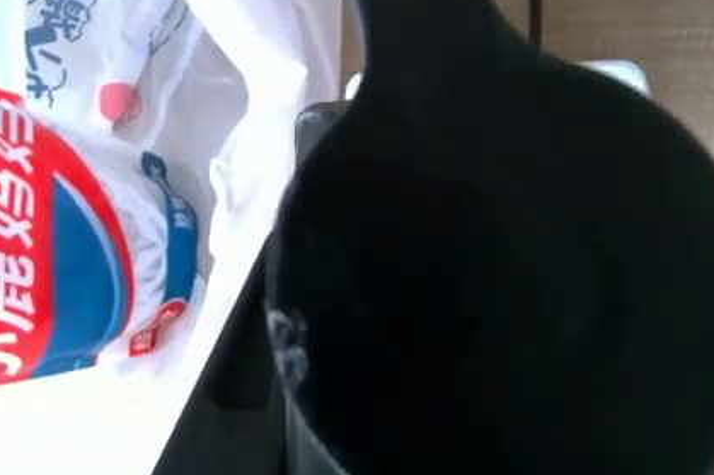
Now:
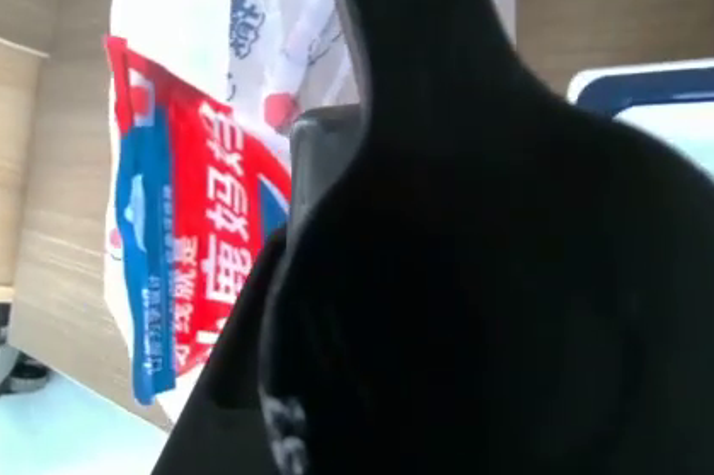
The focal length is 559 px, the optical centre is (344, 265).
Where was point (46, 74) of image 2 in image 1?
out of view
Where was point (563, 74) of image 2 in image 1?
hidden
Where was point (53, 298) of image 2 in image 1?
out of view
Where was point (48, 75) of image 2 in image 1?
out of view
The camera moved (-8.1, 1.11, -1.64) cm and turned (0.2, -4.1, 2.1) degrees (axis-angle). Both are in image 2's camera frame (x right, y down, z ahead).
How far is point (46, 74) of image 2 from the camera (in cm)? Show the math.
In image 1: out of view, so can't triangulate
Depth ≈ 60.4 cm
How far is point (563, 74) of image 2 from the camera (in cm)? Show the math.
In image 1: hidden, so can't triangulate
Depth ≈ 27.9 cm
